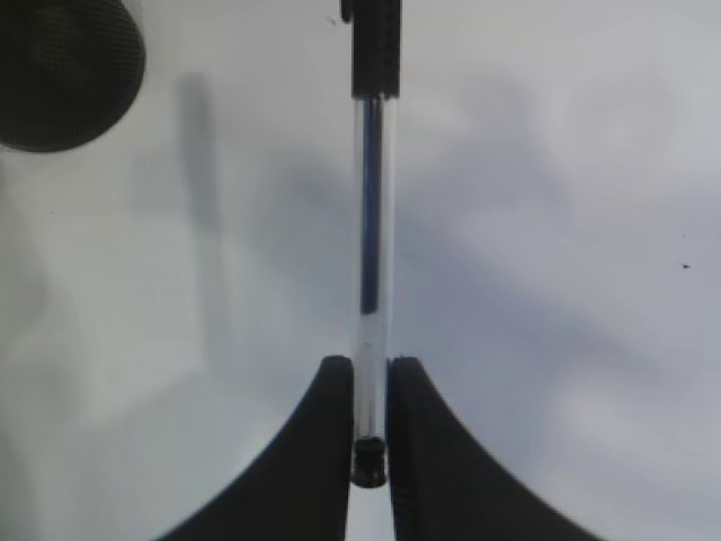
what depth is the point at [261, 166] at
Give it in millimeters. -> Close to 231 mm.
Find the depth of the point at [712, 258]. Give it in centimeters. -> Depth: 22.8 cm.
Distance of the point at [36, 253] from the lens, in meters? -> Maybe 0.222 m.
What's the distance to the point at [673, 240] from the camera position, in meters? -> The camera is 0.229 m from the point at [673, 240].
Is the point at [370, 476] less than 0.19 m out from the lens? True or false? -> True.
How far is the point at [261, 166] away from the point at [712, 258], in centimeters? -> I get 18.9 cm.
